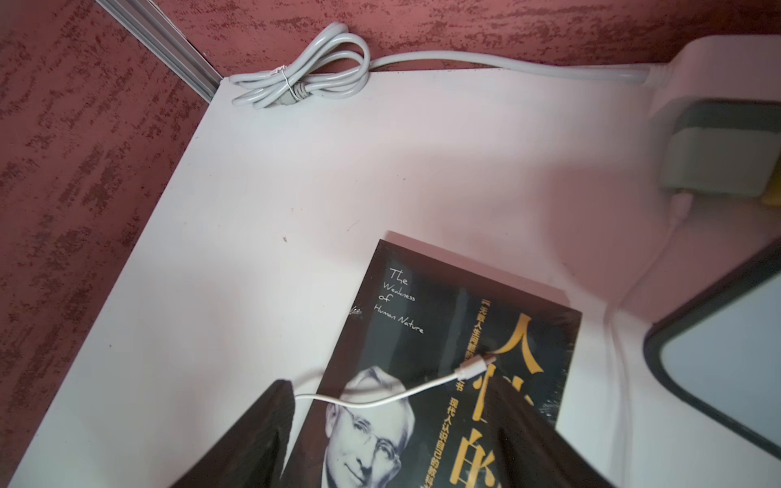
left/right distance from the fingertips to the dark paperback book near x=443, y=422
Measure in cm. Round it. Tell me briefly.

Roughly 4 cm right for the dark paperback book near x=443, y=422.

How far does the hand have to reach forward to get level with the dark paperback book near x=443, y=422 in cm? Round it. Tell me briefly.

Roughly 4 cm.

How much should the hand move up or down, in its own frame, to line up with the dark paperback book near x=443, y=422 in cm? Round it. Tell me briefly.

Should be 9 cm down.

